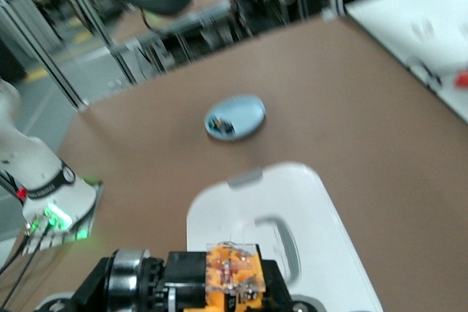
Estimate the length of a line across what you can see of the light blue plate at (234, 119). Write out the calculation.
Actual size ≈ 17.6 cm
Edge pixels: (207, 130), (263, 106)
Size in the image = sqrt((263 - 207)^2 + (130 - 106)^2) = 61 px
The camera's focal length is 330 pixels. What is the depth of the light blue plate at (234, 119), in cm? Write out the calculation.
Depth = focal length * actual size / size in the image = 330 * 17.6 / 61 = 95.2 cm
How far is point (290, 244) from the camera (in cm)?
50.8
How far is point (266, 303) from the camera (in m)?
0.126
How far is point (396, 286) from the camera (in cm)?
51.5
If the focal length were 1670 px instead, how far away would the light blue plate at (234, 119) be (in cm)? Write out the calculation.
Depth = focal length * actual size / size in the image = 1670 * 17.6 / 61 = 481.8 cm
